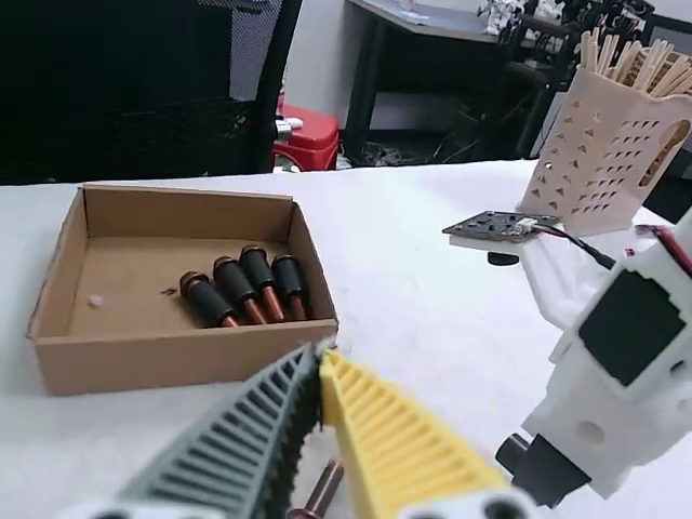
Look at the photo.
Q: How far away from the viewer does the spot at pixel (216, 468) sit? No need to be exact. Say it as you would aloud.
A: nine centimetres
